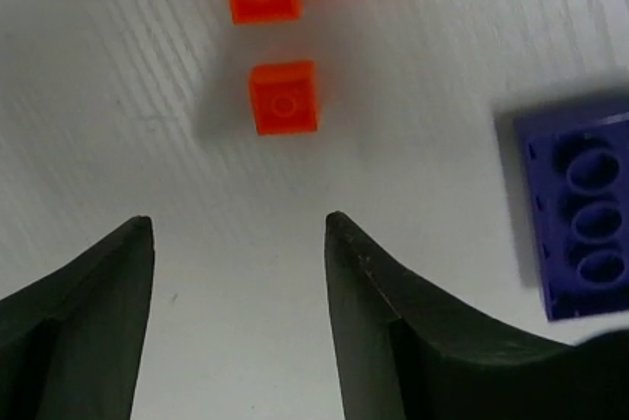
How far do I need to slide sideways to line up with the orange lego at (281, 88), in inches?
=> right by 0.4
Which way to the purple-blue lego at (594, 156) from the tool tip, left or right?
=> right
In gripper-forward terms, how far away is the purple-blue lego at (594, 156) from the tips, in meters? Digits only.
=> 0.010
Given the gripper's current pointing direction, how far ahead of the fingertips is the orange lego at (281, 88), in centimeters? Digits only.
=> 2.6
